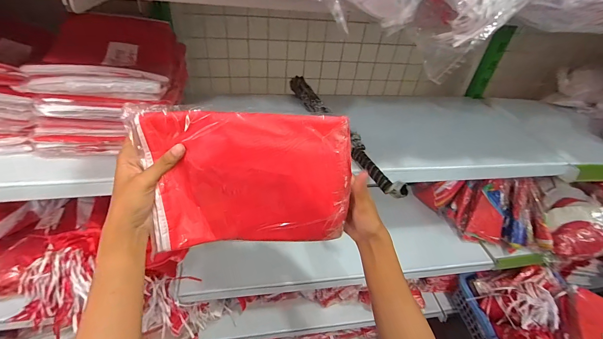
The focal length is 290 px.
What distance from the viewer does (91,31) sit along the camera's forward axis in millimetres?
546

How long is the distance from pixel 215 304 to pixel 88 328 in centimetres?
67.3

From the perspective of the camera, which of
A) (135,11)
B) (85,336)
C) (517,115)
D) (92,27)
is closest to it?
(85,336)

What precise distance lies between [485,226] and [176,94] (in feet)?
2.96

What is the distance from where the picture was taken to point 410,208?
93.1cm

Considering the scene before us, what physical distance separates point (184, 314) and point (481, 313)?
93.0 cm

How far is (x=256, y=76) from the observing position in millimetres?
773

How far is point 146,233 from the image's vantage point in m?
0.34

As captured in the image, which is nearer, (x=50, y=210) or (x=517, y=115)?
(x=50, y=210)

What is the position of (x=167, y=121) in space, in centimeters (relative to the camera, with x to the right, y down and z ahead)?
(-14.9, -5.3, 31.9)

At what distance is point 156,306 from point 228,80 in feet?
1.91

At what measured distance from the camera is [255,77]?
775mm

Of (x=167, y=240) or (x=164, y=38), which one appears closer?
(x=167, y=240)

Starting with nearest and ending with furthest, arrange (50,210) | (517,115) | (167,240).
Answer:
(167,240) → (50,210) → (517,115)

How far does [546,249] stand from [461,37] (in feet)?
2.60

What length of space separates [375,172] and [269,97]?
0.40 meters

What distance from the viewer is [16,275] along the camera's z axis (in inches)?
24.61

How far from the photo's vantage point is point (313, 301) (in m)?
1.01

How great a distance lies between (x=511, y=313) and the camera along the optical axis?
0.81m

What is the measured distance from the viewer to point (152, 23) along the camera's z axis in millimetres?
610

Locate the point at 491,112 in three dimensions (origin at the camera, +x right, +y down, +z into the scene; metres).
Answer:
(0.527, -0.158, 0.796)

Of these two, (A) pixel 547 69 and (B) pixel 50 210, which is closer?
(B) pixel 50 210

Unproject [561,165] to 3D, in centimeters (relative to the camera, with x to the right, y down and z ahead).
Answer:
(53.8, -0.8, 59.2)
